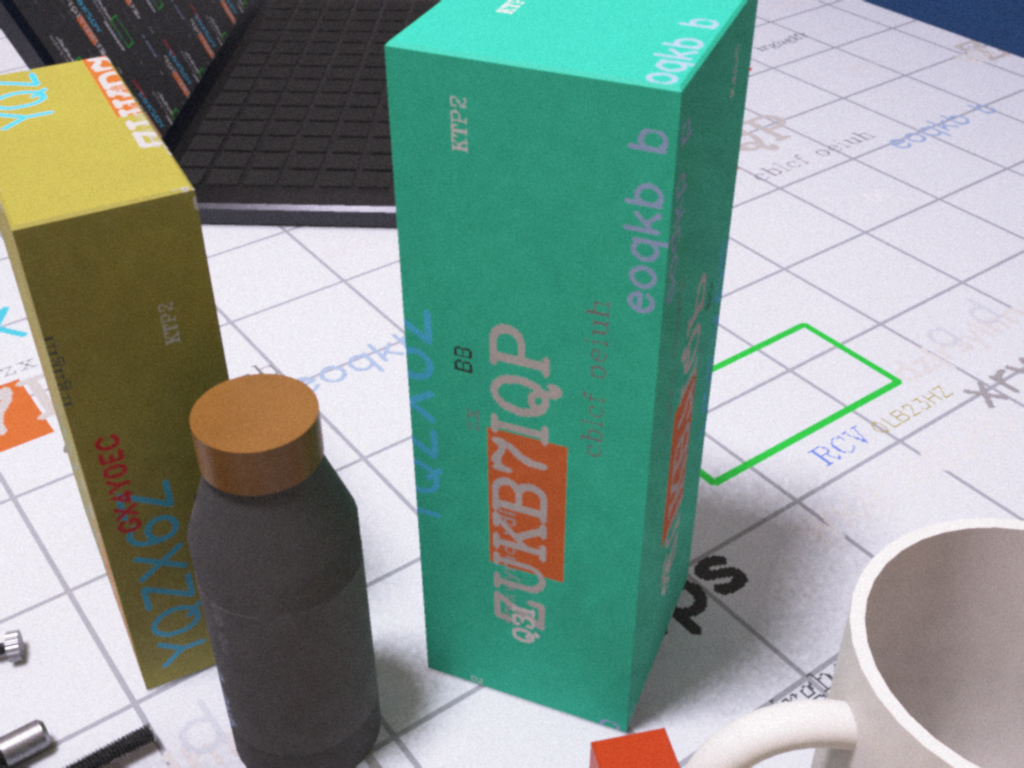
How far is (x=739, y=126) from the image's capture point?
29.5 centimetres

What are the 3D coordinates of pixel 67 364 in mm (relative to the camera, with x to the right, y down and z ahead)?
(-108, -5, 289)

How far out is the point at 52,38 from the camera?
55.0 cm

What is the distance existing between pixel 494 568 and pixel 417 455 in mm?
40

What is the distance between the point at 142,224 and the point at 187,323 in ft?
0.10

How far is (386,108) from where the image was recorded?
66.6 centimetres

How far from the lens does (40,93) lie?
1.056 ft

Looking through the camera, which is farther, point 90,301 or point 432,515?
point 432,515

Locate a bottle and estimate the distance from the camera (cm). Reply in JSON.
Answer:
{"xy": [282, 578], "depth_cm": 28.5}

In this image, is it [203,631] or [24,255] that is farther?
[203,631]

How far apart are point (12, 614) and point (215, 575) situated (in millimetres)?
136

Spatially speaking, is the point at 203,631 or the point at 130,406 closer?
the point at 130,406

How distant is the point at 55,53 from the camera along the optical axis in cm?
54.8

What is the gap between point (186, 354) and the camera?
303 mm

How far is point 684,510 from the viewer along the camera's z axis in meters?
0.36

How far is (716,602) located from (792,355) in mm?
146

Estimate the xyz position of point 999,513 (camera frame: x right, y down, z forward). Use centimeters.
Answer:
(17.2, 4.6, 42.2)

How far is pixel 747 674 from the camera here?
365 millimetres
